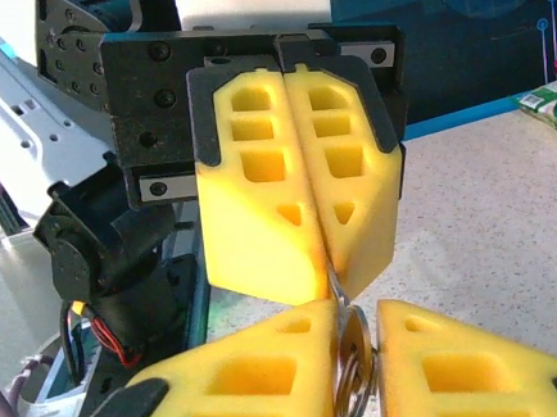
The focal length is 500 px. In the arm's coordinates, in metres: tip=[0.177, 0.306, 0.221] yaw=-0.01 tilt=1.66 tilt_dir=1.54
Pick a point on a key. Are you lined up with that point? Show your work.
Key: pixel (351, 358)
Where the gripper would land if it went straight down: (357, 325)
Error right in the image: about -0.001 m
Error up in the image: about -0.006 m
Image right, in the arm's axes = (cos(yaw), sin(yaw)) = (cos(-0.01), sin(-0.01)) = (1.000, -0.010)
Image up, in the arm's axes = (-sin(yaw), cos(yaw)) = (0.010, 1.000)
Move = error right * image right + error up * image up = -0.001 * (1.000, -0.010) + (-0.006) * (0.010, 1.000) = (-0.001, -0.006) m
Goal = tip + move = (0.177, 0.306) + (-0.001, -0.006) = (0.176, 0.300) m
Length of the move = sqrt((-0.001)^2 + (-0.006)^2) = 0.006 m
Lined up (within 0.02 m)? 0.006 < 0.02, so yes
